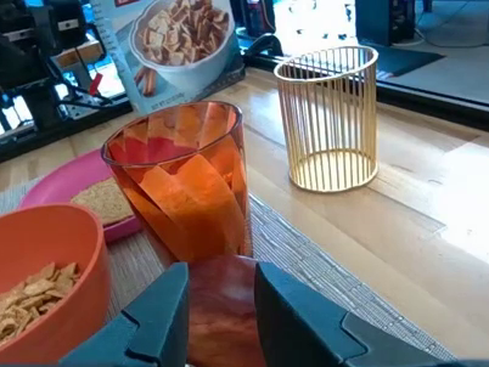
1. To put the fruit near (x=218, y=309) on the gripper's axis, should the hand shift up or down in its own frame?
Down.
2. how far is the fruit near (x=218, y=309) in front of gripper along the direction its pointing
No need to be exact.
Roughly 0.07 metres.
